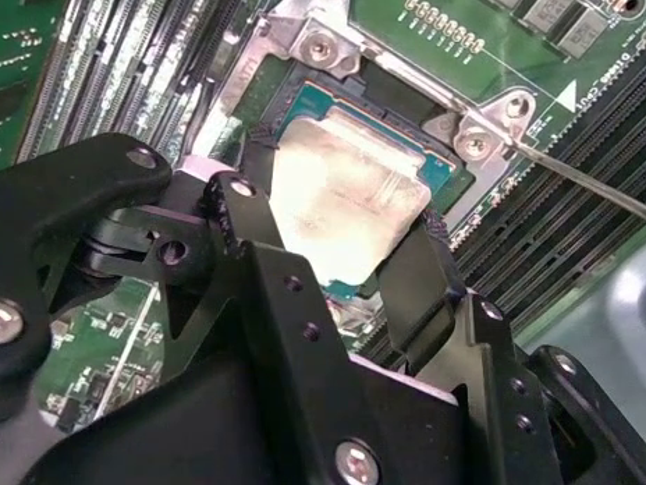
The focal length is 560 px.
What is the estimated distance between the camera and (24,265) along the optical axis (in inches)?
2.66

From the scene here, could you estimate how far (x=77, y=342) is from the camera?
190 mm

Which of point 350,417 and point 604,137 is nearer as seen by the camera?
point 350,417

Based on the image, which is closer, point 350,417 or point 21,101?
point 350,417

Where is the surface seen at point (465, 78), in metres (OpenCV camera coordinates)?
(0.035, -0.040, 0.136)

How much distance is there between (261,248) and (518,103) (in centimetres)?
8.6

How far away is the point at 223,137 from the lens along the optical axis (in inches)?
5.62

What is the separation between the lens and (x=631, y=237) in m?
0.164

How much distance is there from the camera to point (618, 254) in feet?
0.549

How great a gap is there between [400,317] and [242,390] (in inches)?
2.88

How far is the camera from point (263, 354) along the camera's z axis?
7.5 centimetres

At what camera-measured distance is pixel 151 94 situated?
0.136 m

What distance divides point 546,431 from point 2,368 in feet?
0.253

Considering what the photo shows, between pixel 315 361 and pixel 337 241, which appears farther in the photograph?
pixel 337 241

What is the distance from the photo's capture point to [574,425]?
0.103 m

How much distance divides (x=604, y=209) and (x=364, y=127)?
75 millimetres

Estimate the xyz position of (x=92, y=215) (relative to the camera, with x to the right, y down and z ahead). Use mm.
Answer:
(-37, -4, 87)
